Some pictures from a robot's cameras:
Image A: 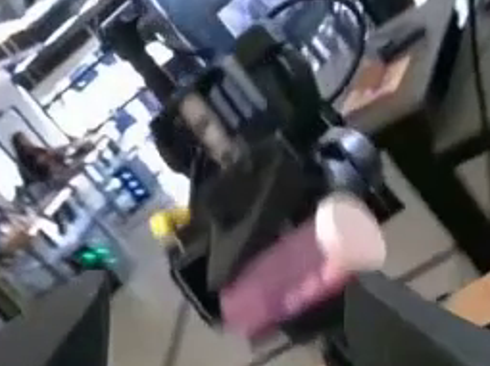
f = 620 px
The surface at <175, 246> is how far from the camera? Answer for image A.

36.5 centimetres

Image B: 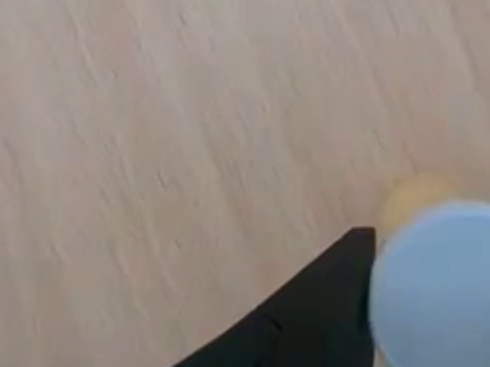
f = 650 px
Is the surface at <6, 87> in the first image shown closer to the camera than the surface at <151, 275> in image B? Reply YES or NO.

NO

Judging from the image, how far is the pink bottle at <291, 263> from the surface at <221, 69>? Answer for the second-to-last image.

11.3 centimetres

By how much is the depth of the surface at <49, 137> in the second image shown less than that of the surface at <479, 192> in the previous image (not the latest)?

92.1 centimetres

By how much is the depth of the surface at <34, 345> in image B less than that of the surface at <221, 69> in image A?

16.3 centimetres

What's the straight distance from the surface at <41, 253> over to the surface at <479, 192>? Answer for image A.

440.2 centimetres

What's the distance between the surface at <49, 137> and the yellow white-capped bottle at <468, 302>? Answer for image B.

10.0 centimetres

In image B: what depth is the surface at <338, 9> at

13.9 centimetres

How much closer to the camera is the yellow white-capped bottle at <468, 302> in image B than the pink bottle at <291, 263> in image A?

17.6 centimetres

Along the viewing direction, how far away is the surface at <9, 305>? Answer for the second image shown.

15.3 centimetres

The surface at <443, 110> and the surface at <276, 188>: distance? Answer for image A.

88.6 centimetres

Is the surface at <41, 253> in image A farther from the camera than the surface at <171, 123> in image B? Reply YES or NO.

YES

